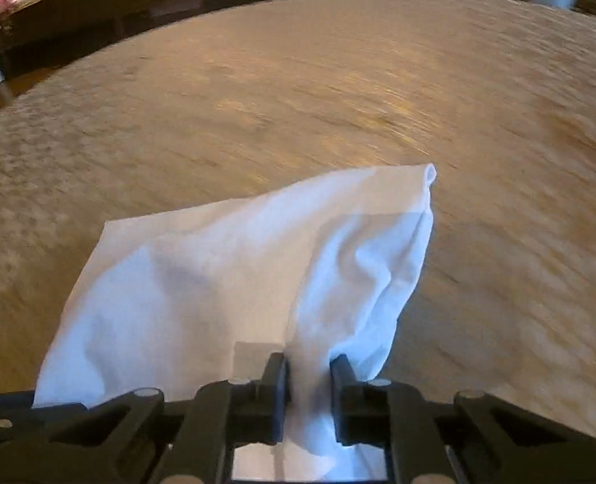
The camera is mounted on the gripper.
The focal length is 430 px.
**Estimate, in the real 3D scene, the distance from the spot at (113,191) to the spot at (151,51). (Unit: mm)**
220mm.

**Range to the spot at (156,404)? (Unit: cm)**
8.3cm.

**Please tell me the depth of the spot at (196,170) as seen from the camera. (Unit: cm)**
27.3cm.

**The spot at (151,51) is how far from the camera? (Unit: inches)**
16.2in.

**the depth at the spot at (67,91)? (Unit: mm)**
399mm.

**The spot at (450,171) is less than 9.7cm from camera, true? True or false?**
False.

